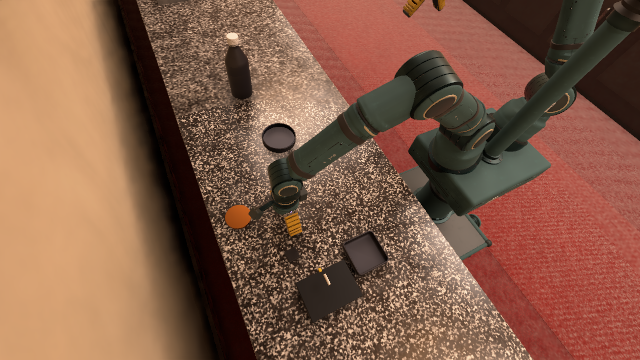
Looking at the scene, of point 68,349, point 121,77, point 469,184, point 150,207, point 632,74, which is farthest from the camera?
point 632,74

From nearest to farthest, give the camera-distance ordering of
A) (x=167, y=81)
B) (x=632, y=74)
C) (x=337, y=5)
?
(x=167, y=81) → (x=632, y=74) → (x=337, y=5)

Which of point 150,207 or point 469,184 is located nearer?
point 469,184

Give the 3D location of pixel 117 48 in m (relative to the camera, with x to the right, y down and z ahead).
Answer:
(-1.286, -0.835, 1.817)

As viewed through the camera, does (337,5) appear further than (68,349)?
Yes

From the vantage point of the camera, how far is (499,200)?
2.004 meters

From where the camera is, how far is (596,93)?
2.600 meters

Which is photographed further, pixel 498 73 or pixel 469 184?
pixel 498 73

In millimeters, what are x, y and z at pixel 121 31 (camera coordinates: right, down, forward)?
(-1563, -1170, 2253)

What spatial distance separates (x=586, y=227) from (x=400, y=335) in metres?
2.073

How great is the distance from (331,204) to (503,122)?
0.656m

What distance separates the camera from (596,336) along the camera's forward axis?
1598 mm

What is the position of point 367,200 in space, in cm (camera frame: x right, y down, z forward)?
(14.3, 6.2, 86.0)

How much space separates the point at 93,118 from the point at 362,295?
1.006 m

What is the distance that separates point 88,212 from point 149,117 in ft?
5.188

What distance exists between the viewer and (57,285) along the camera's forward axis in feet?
1.579

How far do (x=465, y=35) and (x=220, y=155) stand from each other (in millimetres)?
3208

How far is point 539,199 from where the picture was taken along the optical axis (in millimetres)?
2041

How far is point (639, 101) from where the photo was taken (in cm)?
236.4

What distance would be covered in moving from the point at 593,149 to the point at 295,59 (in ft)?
8.686

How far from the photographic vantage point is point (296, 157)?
0.582 meters

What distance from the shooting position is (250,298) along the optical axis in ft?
2.267

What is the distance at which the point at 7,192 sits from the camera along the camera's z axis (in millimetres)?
450
